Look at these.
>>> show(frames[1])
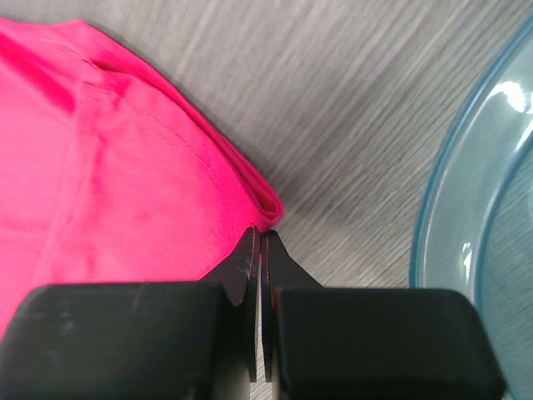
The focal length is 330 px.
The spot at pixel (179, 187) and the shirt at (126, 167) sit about 4 cm from each other.
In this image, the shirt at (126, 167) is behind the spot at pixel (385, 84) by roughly 5 cm.
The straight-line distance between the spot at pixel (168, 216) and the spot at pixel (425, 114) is 14 cm.
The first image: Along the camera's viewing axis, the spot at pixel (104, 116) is 18 cm out.
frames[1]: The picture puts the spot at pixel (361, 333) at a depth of 3 cm.
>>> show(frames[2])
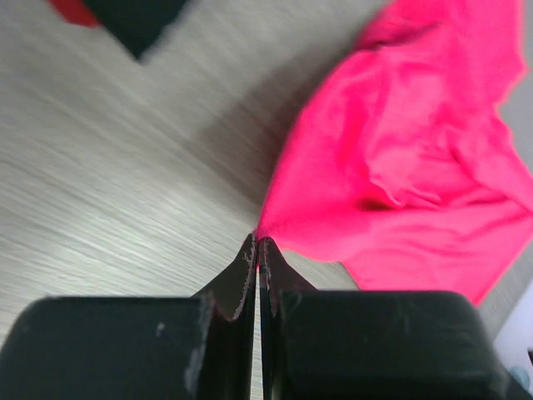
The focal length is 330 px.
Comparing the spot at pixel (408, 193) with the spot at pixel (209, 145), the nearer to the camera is the spot at pixel (209, 145).
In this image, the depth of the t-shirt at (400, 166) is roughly 32 cm.
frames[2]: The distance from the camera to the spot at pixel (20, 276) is 20 cm.
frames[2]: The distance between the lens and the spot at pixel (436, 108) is 33 cm.
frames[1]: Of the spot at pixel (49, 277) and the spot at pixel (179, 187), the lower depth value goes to the spot at pixel (179, 187).
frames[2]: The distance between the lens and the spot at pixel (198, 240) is 25 cm.
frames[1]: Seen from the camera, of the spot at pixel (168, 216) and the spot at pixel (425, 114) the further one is the spot at pixel (168, 216).
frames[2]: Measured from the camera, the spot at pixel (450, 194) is 40 cm away.
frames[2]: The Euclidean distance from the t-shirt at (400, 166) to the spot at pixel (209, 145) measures 20 cm.
